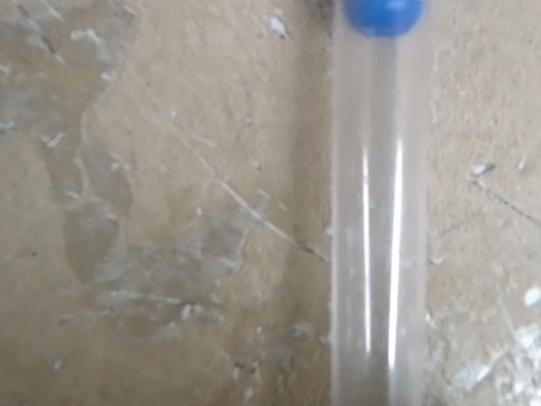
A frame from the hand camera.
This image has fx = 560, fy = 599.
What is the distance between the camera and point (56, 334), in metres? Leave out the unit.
0.106
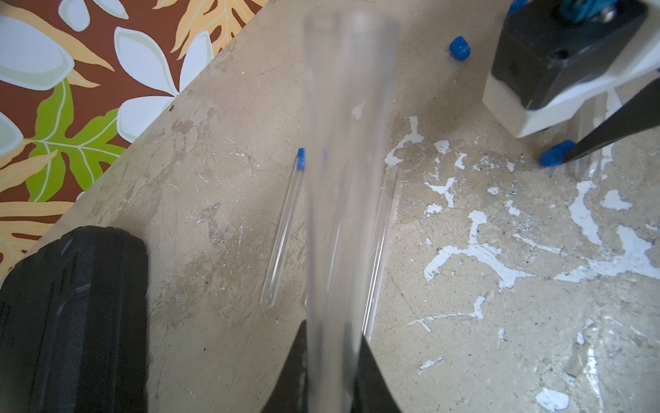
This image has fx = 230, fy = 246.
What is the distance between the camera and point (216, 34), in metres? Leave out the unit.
0.424
